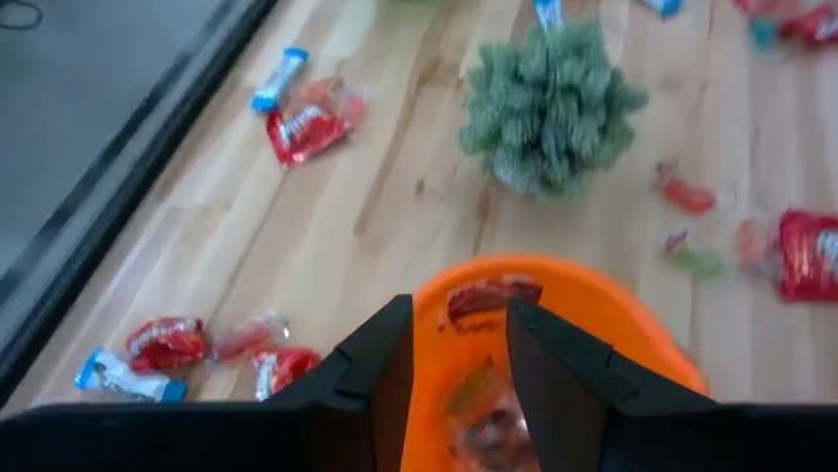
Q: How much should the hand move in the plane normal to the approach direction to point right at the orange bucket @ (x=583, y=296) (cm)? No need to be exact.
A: Move 8 cm to the right and 6 cm down.
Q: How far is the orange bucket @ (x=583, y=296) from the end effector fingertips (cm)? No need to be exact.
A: 16 cm from the fingertips.
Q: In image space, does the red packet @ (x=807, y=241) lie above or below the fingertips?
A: The red packet @ (x=807, y=241) appears above the fingertips in the frame.
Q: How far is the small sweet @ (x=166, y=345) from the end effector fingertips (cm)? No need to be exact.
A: 33 cm from the fingertips.
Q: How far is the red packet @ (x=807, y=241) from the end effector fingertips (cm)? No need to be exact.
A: 40 cm from the fingertips.
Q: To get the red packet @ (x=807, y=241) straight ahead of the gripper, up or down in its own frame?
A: For pointing at the red packet @ (x=807, y=241), the required vertical shift in the gripper's own frame is down.
